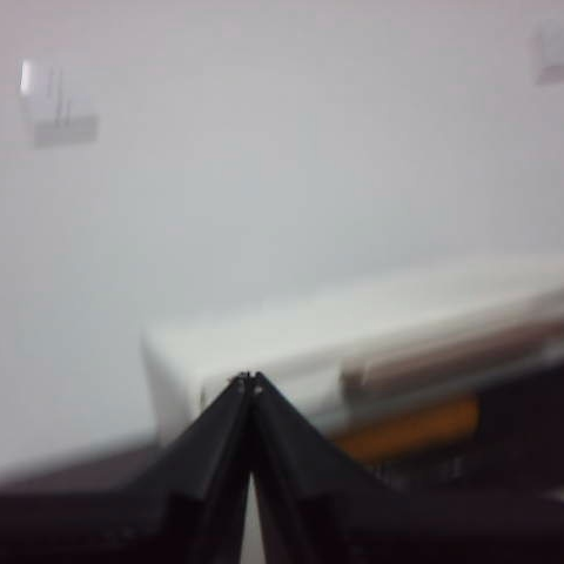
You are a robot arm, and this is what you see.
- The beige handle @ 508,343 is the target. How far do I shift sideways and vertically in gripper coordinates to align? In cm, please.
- right 13.6 centimetres / down 5.9 centimetres
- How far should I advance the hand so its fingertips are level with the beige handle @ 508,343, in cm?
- about 15.0 centimetres
